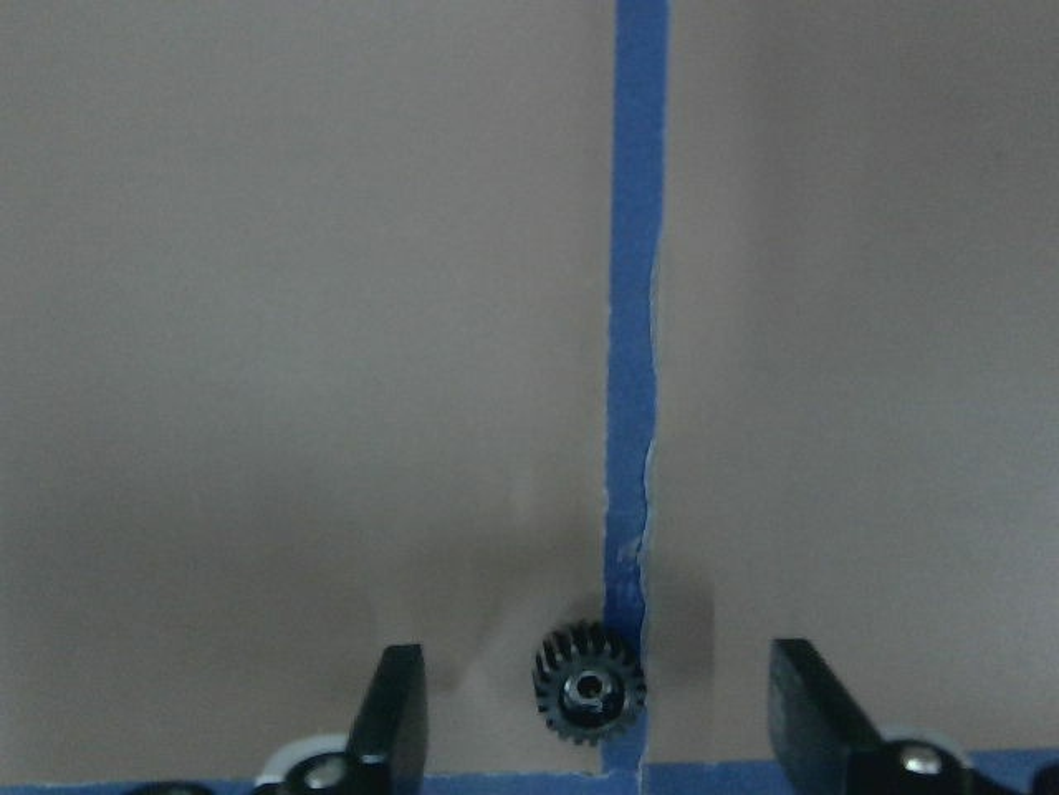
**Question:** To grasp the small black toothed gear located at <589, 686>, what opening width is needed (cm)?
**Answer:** 2.1 centimeters

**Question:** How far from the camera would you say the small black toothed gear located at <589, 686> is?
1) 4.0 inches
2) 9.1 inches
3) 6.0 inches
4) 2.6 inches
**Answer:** 3

